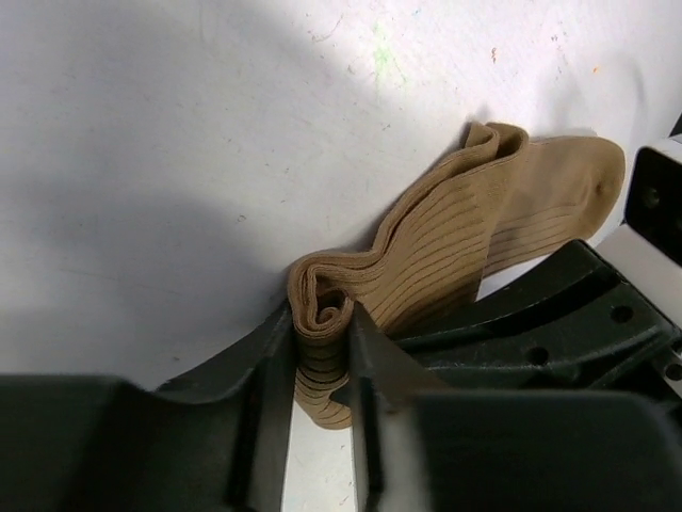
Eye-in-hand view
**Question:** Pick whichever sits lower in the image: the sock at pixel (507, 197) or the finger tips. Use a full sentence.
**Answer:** In the image, the finger tips appear lower than the sock at pixel (507, 197).

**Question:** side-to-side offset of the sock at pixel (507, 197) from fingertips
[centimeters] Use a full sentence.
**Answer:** To line the gripper up with the sock at pixel (507, 197), it needs to move 8.4 centimeters to the right.

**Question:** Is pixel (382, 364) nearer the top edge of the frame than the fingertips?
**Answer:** No.

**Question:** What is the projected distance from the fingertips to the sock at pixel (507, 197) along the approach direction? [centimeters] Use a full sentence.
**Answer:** The along-axis distance from the fingertips to the sock at pixel (507, 197) works out to 6.5 centimeters.

